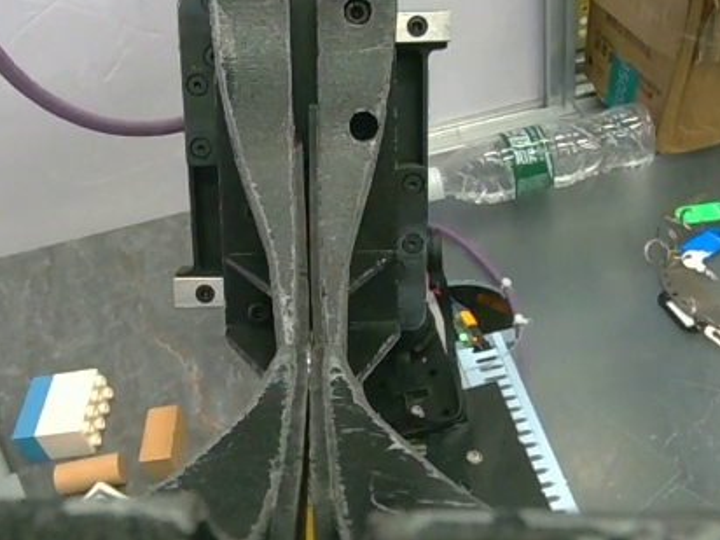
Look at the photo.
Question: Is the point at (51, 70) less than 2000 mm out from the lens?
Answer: yes

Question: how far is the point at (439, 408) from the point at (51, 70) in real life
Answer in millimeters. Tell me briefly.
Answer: Approximately 506 mm.

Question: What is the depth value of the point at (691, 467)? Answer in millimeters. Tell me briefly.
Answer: The depth is 505 mm.

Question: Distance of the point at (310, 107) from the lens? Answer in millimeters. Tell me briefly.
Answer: The depth is 195 mm.

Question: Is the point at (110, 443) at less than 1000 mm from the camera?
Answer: yes

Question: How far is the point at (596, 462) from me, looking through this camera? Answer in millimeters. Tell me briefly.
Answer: Roughly 518 mm from the viewpoint.

